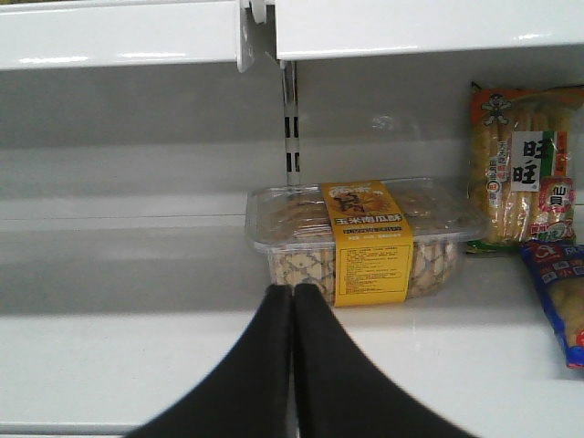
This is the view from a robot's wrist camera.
The yellow label width? Use centimeters. No need to be exact. Reply in plain English. In reality, the yellow label is 7 cm wide.
